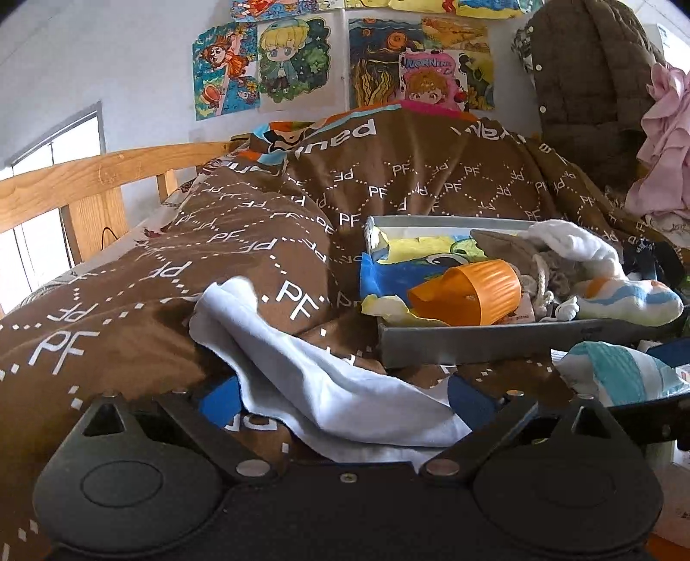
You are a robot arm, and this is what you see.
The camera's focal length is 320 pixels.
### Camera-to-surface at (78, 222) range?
298 mm

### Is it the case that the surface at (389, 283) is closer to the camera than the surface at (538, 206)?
Yes

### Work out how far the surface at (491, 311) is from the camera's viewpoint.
201 mm

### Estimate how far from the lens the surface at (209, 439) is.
68 mm

